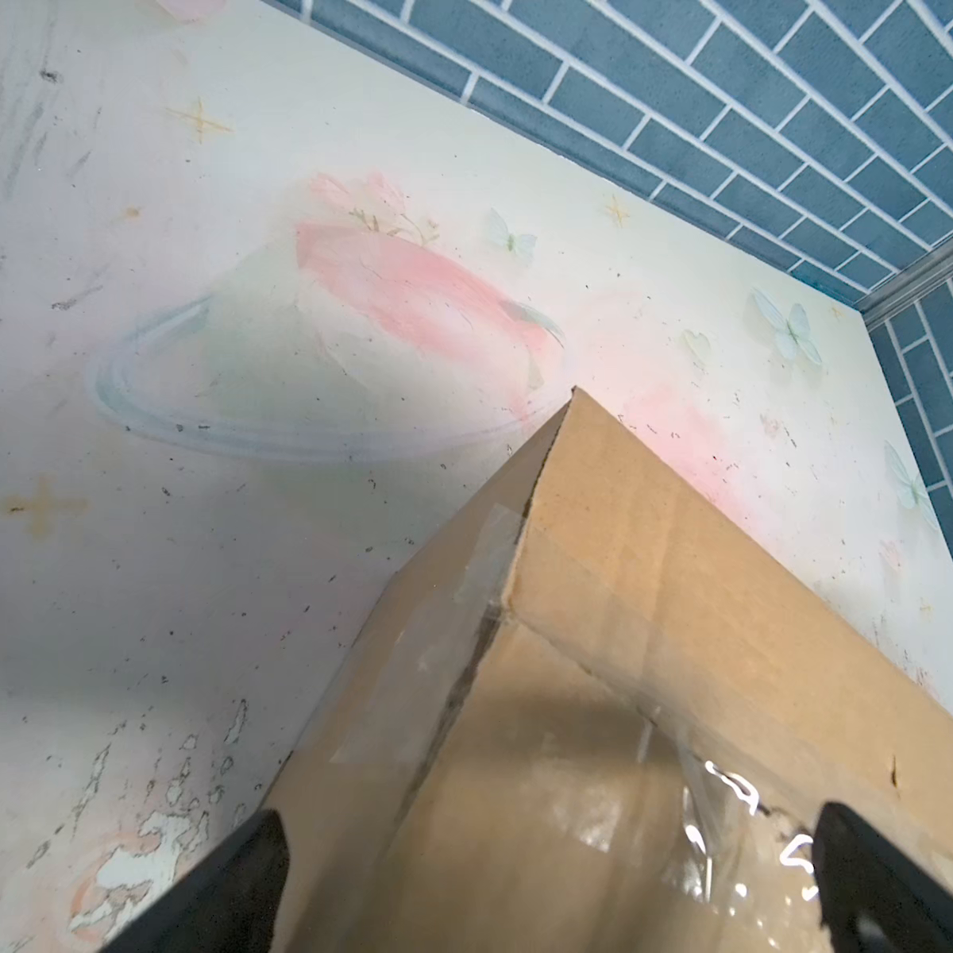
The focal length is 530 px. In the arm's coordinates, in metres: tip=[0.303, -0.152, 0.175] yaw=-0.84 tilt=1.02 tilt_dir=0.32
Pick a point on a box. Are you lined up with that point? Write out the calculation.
Box: at (711, 660)
Where the gripper would land if it went straight down: (540, 832)
Offset right in the image ≈ 0.047 m
Offset up in the image ≈ 0.032 m
Image right, in the arm's axes = (cos(yaw), sin(yaw)) = (cos(-0.84), sin(-0.84)) = (0.667, -0.745)
Image up, in the arm's axes = (-sin(yaw), cos(yaw)) = (0.745, 0.667)
Move = offset right · image right + offset up · image up = 0.047 · (0.667, -0.745) + 0.032 · (0.745, 0.667) = (0.055, -0.014) m
Goal = tip + move = (0.303, -0.152) + (0.055, -0.014) = (0.358, -0.166) m
Distance to move = √(0.055² + (-0.014)²) = 0.057 m
Lined up (within 0.02 m)? 0.057 ≥ 0.02, so no
